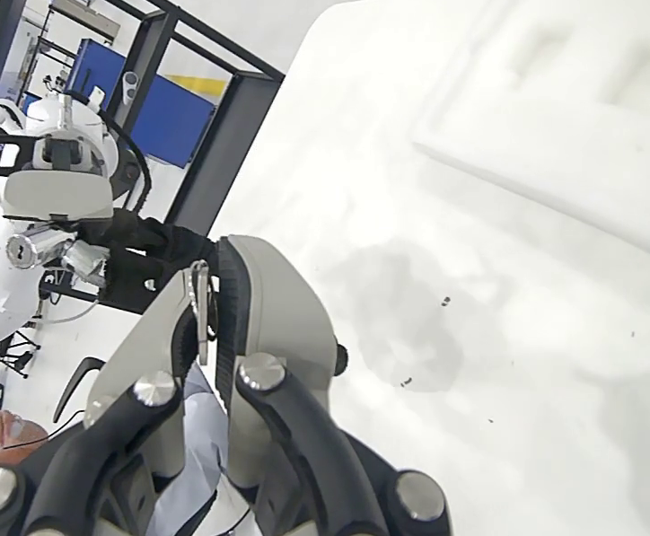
**Question:** At what distance from the camera does the key @ <200, 313> appear? Use mm.
**Answer:** I'd estimate 109 mm.

**Question:** At what distance from the camera does the point at <401, 256> appear? Use mm.
**Answer:** I'd estimate 479 mm.

**Question:** At what distance from the camera does the point at <291, 318> appear? Use mm.
**Answer:** I'd estimate 100 mm.

**Question:** At what distance from the camera does the point at <379, 413> appear? Use mm.
**Answer:** I'd estimate 441 mm.

**Question:** At what distance from the camera does the point at <393, 357> appear? Use mm.
**Answer:** I'd estimate 448 mm.

**Question:** At what distance from the camera does the point at <448, 250> appear? Use mm.
**Answer:** I'd estimate 443 mm.

**Question:** From this vantage point, how far off is the point at <273, 341>? Use mm.
**Answer:** It's about 100 mm away.

**Question:** What's the camera's distance to the point at <531, 482>? Use mm.
**Answer:** Depth: 339 mm.

